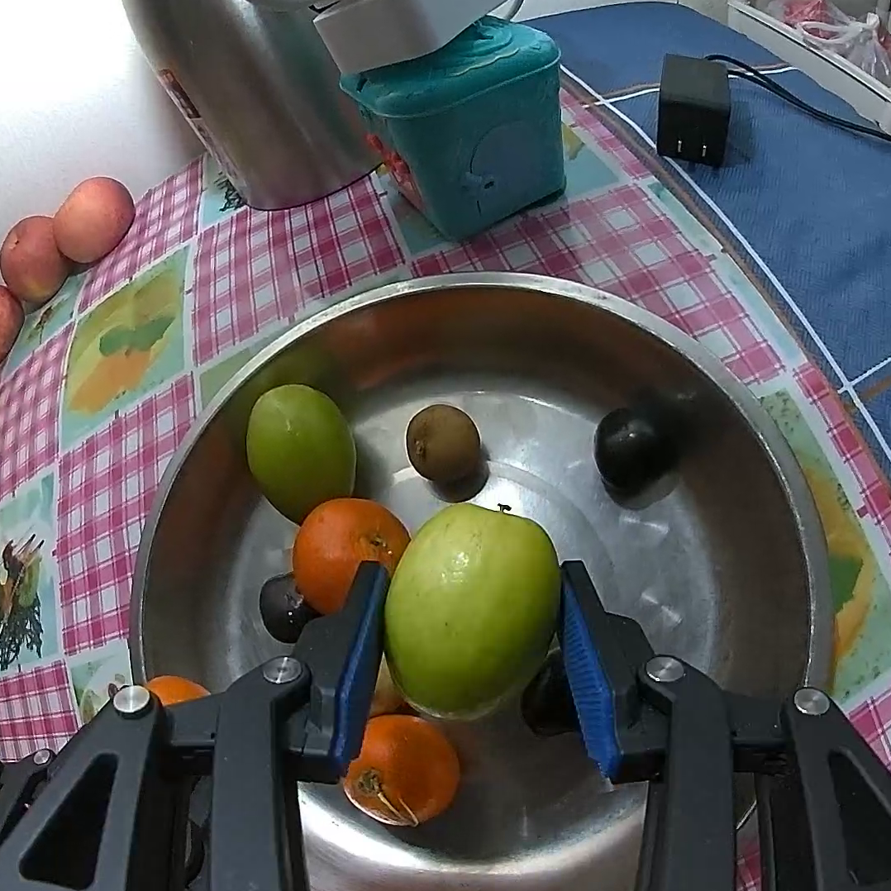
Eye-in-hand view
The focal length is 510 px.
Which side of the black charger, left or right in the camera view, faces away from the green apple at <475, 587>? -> Right.
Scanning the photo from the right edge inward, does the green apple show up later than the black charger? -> Yes.
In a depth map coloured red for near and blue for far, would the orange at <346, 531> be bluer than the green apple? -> Yes.
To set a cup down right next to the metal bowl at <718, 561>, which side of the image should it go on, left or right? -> Right.
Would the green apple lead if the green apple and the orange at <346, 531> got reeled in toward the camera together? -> Yes.
